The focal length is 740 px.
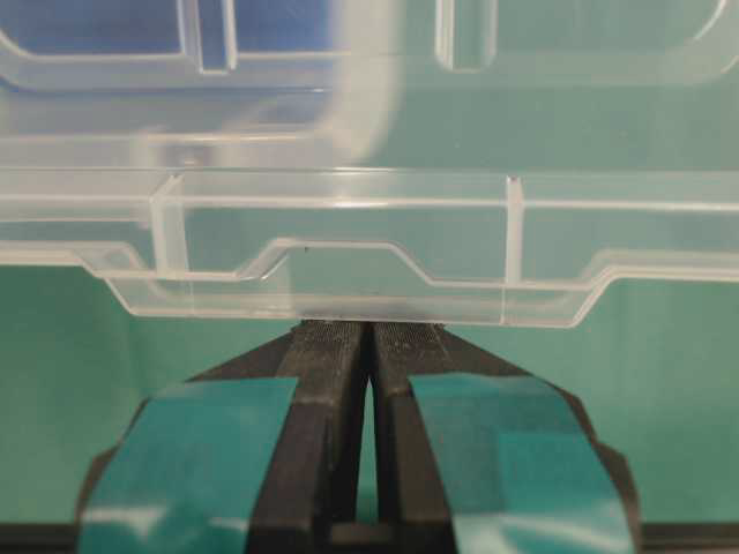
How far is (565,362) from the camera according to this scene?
1.225 ft

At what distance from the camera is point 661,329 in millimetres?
367

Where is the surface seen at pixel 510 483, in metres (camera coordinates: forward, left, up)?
(0.068, -0.014, -0.020)

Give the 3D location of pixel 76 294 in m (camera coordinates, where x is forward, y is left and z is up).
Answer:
(0.376, 0.143, -0.012)

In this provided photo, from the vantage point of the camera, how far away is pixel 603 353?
0.373 meters

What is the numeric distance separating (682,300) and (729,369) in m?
0.047

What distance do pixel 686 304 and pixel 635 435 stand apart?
0.075m

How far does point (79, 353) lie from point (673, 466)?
1.045 feet

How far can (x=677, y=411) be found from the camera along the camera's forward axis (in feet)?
1.238

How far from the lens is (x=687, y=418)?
37.8 centimetres

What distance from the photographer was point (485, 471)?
7.0cm

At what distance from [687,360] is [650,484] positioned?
7.2 centimetres

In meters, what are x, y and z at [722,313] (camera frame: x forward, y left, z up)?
(0.360, -0.180, -0.020)

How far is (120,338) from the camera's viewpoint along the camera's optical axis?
1.254ft

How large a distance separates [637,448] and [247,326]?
21.3 cm

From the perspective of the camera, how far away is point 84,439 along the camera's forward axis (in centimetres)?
39.8

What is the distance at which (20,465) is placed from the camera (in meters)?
0.403

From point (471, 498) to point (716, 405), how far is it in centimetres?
35.7
